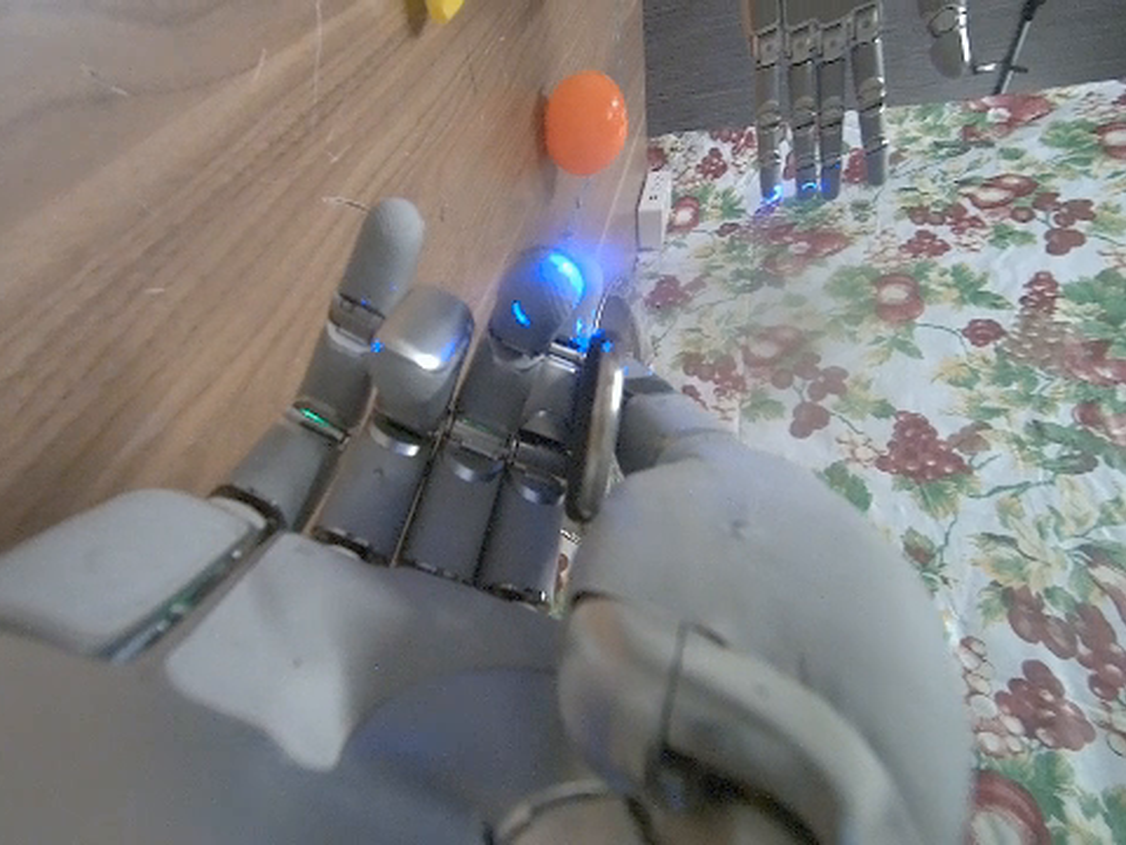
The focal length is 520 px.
Width of the orange at pixel (582, 109) greater than 43 mm?
Answer:
yes
